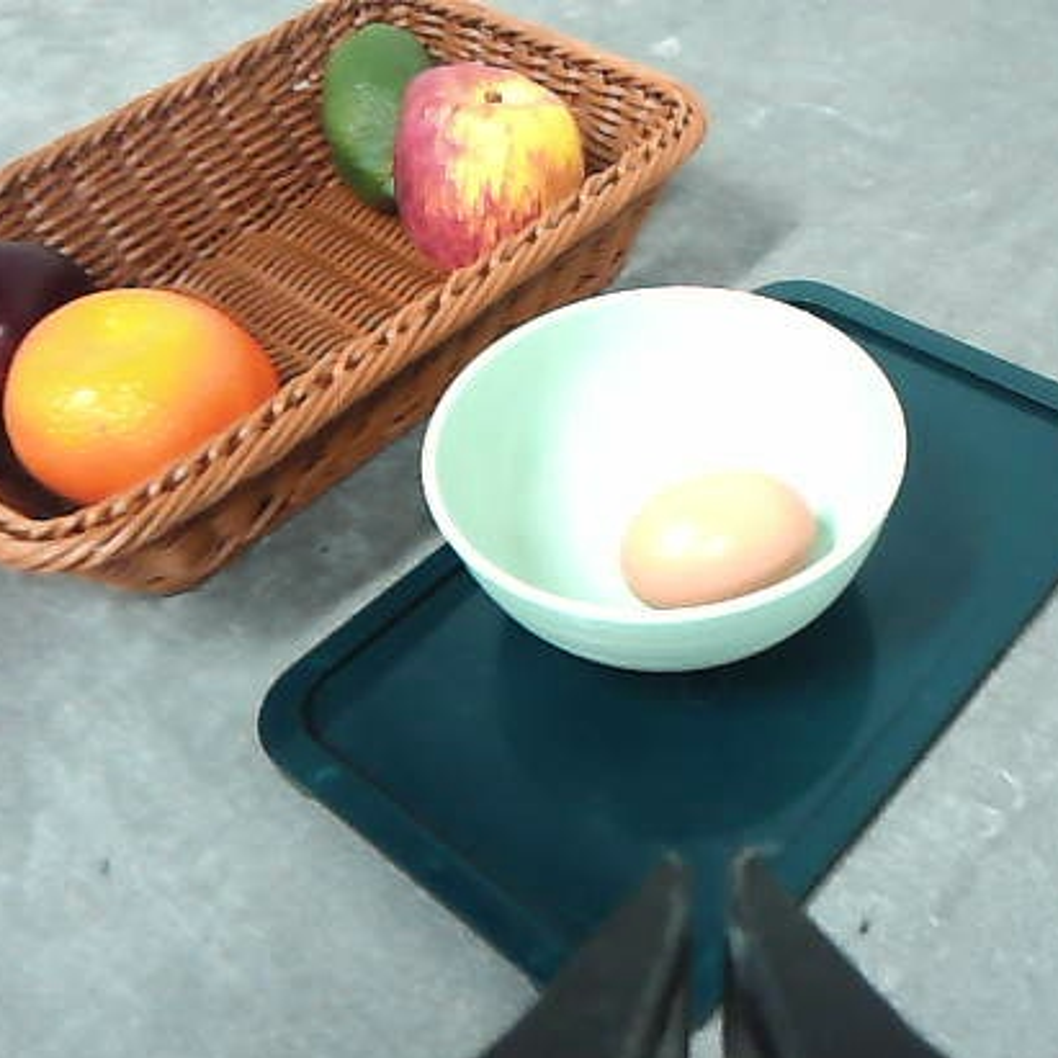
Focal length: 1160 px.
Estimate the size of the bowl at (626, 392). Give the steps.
True size: about 12.8 cm
Edges: (423, 478), (899, 478)
Size in pixels = 899 - 423 = 476 px
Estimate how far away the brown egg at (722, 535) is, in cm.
33.4
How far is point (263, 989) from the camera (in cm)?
29.3
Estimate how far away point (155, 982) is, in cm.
29.6
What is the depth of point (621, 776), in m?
0.323
